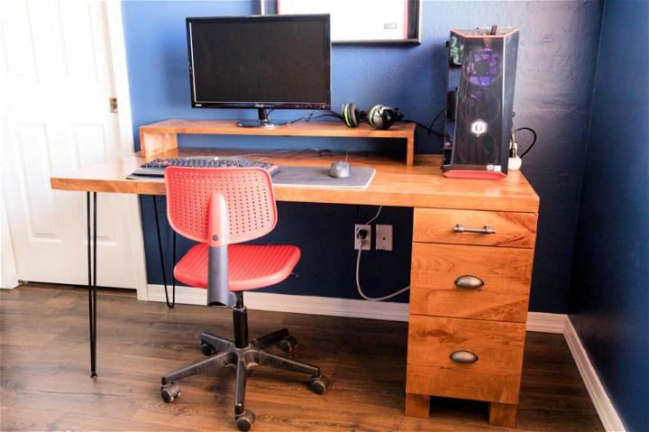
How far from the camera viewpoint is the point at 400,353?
2.13m

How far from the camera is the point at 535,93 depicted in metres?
2.05

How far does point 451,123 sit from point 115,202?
1.63m

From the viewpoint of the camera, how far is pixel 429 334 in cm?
166

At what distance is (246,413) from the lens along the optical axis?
5.61 feet

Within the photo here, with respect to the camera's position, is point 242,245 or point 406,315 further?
point 406,315

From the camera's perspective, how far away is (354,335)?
2.27 metres

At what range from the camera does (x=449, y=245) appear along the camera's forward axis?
1.58 m

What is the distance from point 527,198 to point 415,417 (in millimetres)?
799

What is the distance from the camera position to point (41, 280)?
9.11ft

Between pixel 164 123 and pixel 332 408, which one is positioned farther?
pixel 164 123

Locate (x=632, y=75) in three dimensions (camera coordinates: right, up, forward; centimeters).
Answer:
(95, 44, 166)

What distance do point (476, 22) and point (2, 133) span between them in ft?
7.28

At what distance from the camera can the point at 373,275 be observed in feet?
7.75

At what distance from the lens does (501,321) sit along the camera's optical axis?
161cm

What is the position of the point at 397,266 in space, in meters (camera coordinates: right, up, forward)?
(0.32, -0.22, 2.33)

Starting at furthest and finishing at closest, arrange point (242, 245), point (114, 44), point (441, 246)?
point (114, 44) > point (242, 245) > point (441, 246)

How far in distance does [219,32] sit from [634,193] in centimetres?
153

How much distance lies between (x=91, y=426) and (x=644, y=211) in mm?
1808

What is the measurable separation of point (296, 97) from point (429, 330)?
99cm

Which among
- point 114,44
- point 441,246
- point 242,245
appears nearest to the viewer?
point 441,246

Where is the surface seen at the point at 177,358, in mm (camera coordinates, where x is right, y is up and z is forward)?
(-576, -557, 2096)

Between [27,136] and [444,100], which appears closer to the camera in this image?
[444,100]
